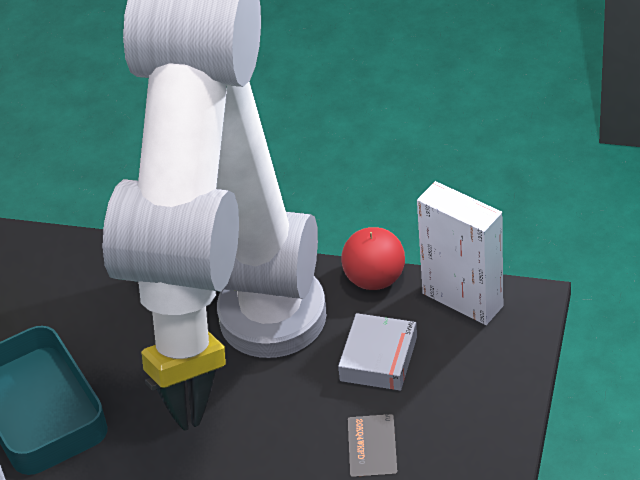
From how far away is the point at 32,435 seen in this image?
2.10m

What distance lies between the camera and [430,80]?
3474 mm

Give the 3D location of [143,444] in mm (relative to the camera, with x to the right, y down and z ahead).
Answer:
(-208, 241, 2077)

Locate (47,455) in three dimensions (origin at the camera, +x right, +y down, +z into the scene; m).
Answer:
(-0.316, 0.250, 2.048)

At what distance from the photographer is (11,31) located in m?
3.69

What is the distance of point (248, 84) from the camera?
5.982 ft

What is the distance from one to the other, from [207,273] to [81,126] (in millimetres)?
1799

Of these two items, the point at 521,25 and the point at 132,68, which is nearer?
the point at 132,68

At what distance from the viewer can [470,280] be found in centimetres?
211.9

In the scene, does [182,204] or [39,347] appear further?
[39,347]

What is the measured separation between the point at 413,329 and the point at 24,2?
74.45 inches

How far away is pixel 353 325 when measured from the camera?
7.020ft

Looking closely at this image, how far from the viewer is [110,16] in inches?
145.60

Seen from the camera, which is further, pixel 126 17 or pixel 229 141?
pixel 229 141

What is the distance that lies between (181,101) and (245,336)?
492mm

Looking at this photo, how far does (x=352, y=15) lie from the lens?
363.4cm

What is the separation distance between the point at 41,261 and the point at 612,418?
3.428 ft

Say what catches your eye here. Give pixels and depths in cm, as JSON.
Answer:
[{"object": "card", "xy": [372, 445], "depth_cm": 204.7}]
